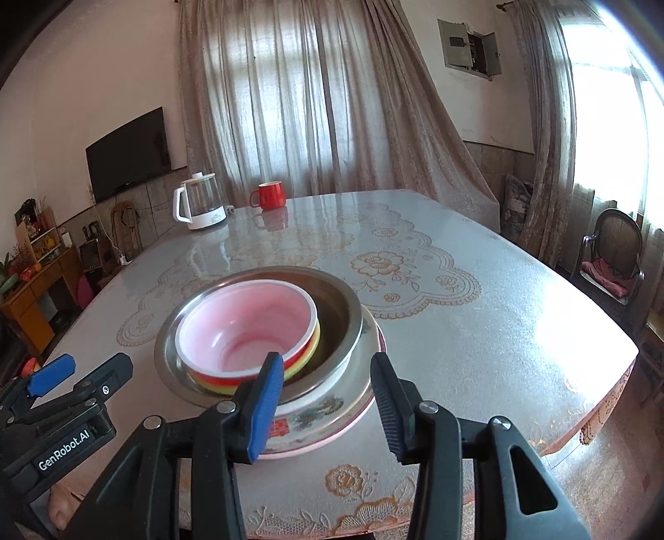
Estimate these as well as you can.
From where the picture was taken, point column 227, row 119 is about 1.515 meters away.
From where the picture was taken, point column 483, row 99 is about 1.588 meters away.
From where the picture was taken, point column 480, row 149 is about 1.899 meters away.
